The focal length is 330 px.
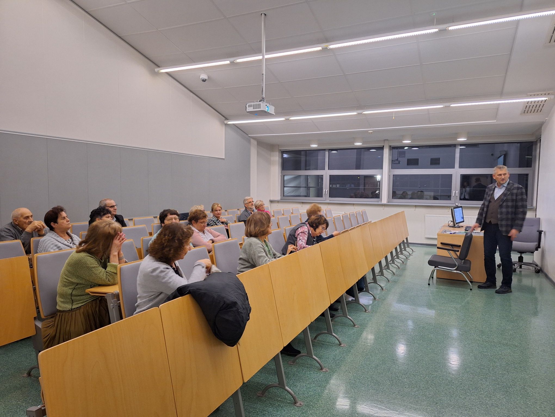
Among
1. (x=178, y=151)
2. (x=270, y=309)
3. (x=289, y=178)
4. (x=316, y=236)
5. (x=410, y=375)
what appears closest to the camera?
(x=270, y=309)

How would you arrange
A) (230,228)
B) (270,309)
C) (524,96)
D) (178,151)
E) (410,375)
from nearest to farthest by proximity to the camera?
(270,309) → (410,375) → (230,228) → (524,96) → (178,151)

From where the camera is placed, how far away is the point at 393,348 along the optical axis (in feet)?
9.87

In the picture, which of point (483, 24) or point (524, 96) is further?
point (524, 96)

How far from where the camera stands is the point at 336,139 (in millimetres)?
10016

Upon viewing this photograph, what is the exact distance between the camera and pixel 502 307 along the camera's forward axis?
13.7ft

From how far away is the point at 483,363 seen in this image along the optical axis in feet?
9.09

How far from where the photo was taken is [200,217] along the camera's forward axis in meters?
3.83

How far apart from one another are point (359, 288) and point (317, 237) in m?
1.11

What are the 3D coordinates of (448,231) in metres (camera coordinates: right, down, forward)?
(2.94, 0.40, 5.69)

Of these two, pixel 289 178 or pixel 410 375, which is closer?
pixel 410 375

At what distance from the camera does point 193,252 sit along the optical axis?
2.77m

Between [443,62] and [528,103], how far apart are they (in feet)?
7.15

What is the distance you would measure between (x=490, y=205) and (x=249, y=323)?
14.7 ft

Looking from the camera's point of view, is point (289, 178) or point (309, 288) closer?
point (309, 288)

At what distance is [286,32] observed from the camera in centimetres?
517

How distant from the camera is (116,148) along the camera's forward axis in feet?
20.0

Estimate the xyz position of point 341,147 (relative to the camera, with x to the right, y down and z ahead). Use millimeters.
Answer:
(2021, -1902, 10391)

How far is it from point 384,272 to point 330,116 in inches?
162

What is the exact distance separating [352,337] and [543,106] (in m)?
6.08

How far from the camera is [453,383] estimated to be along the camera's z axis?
247 cm

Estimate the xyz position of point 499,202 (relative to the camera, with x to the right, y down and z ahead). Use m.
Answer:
(3.20, -0.09, 4.77)

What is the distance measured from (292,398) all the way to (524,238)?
6.15 m
